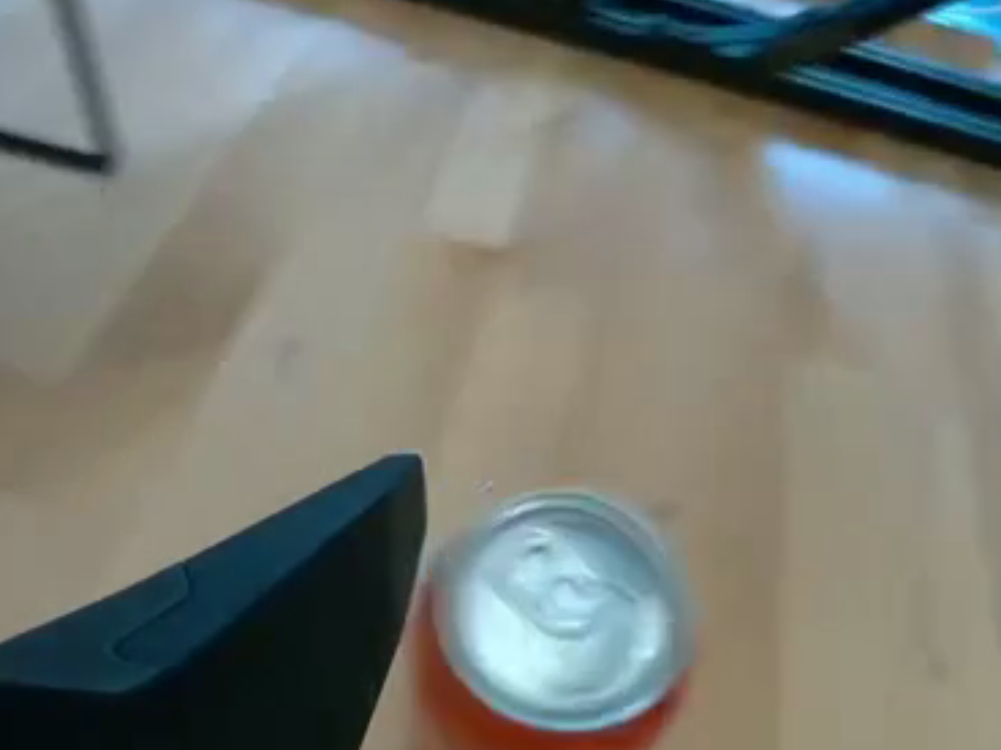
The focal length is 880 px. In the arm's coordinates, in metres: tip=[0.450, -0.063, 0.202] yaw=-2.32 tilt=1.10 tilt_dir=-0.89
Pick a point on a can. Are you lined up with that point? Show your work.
Can: at (553, 642)
Spot straight below the gripper: (559, 737)
Gap right in the image ≈ -0.002 m
Gap up in the image ≈ 0.018 m
Image right, in the arm's axes = (cos(yaw), sin(yaw)) = (cos(-2.32), sin(-2.32)) = (-0.681, -0.732)
Image up, in the arm's axes = (-sin(yaw), cos(yaw)) = (0.732, -0.681)
Move = gap right × image right + gap up × image up = -0.002 × (-0.681, -0.732) + 0.018 × (0.732, -0.681) = (0.015, -0.011) m
Goal = tip + move = (0.450, -0.063) + (0.015, -0.011) = (0.465, -0.074) m
Distance to move = √(0.015² + (-0.011)²) = 0.019 m
Lined up (within 0.02 m)? 0.019 < 0.02, so yes
